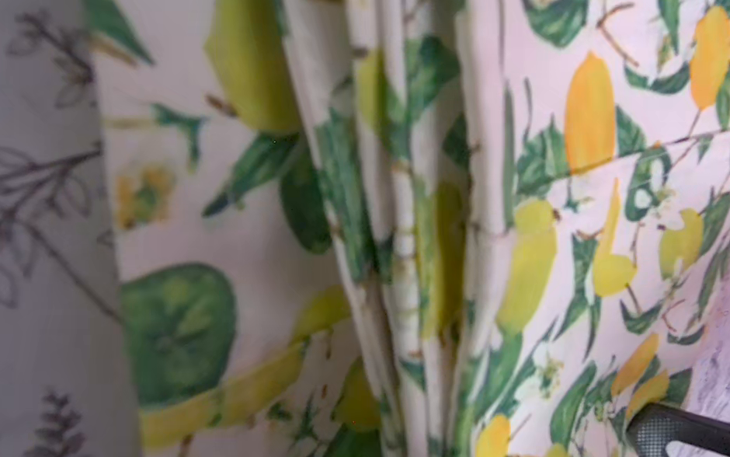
**Question:** Find the distance between the spot at pixel x=651, y=147 and the spot at pixel x=705, y=16. In inches, please.
**Answer:** 1.7 inches

**Question:** Find the distance between the spot at pixel x=544, y=394 and the spot at pixel x=523, y=402. In inches, please.
**Answer:** 0.4 inches

**Question:** Find the distance between the spot at pixel x=182, y=132 and the spot at pixel x=305, y=64. In inches, please.
**Answer:** 0.7 inches

**Question:** Distance of the spot at pixel x=114, y=42 from the lens? In inches, please.
**Answer:** 2.4 inches

**Question:** Quick sanity check: the spot at pixel x=544, y=394 more than 10 inches out from the camera?
**Answer:** nope

**Question:** Would the spot at pixel x=182, y=132 be farther from the viewpoint than the spot at pixel x=523, y=402?
**Answer:** nope

